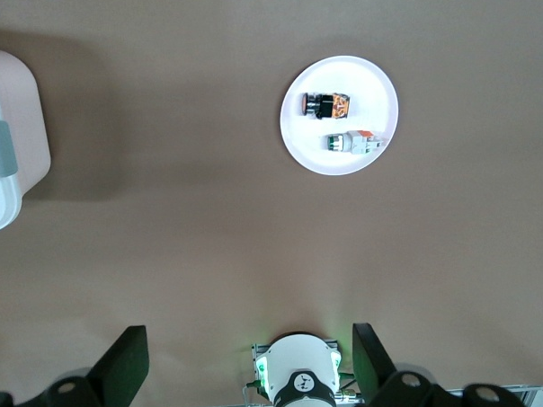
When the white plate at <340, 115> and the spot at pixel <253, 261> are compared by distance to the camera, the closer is the white plate at <340, 115>.
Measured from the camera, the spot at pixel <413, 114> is 55.8 cm away.
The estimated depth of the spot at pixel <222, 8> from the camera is 48.2 cm.
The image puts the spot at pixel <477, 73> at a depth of 53.4 cm.
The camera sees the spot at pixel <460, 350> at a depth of 79.3 cm.
